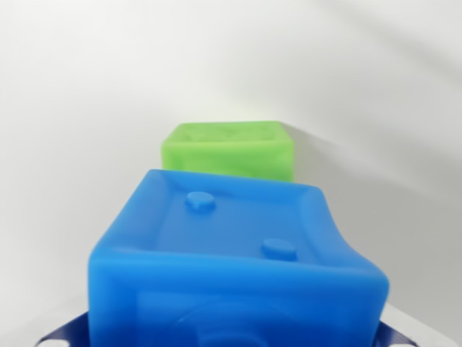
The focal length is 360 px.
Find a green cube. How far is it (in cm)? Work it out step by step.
Location: (255, 150)
Opposite edges: (162, 151), (293, 151)
Apparent span = 293 - 162 = 131 px
Real span ≈ 4.9 cm
Distance = focal length * real span / apparent span = 360 * 4.9 / 131 = 13.5 cm
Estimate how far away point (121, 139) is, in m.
0.191
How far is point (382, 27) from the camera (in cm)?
17.7
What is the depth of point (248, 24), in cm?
17.6
